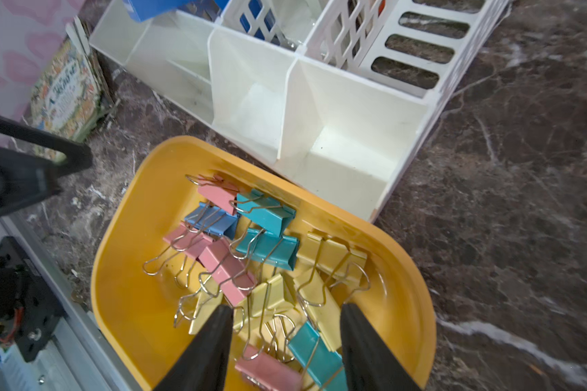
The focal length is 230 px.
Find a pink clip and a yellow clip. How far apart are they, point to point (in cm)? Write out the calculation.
Pink clip: at (263, 370), depth ≈ 17.7 cm
Yellow clip: at (324, 315), depth ≈ 17.2 cm
Offset across the image ≈ 6.3 cm
Depth offset = 17.7 - 17.2 = 0.5 cm
Total distance = √(offset across the image² + depth offset²) = √(6.3² + 0.5²) = 6.3 cm
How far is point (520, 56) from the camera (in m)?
0.178
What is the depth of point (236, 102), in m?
0.226
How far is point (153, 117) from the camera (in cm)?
31.6
